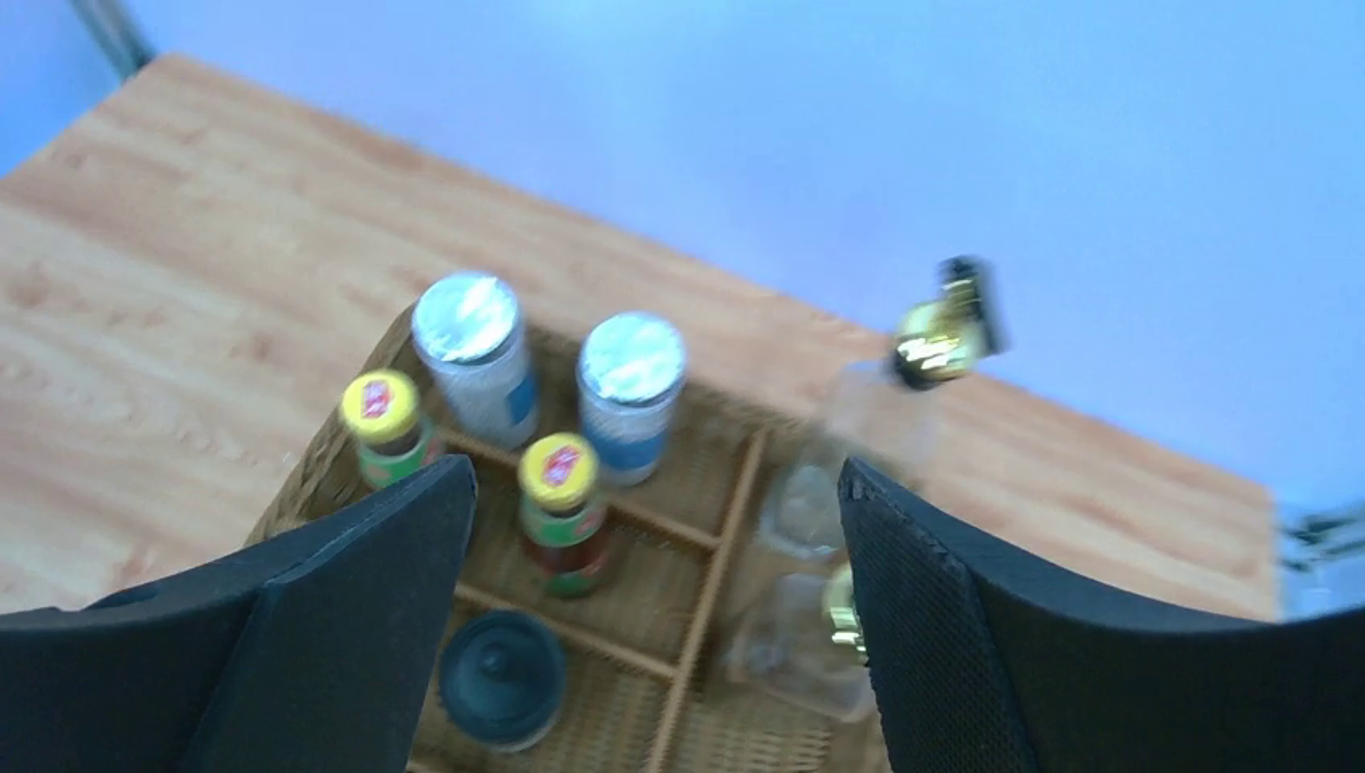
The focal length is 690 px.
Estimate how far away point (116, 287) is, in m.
0.548
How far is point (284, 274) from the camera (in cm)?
57.2
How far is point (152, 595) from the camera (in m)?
0.076
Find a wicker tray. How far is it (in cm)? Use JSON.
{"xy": [651, 627], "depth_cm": 46.8}
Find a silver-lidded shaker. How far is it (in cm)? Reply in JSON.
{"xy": [467, 314], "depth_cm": 38.9}
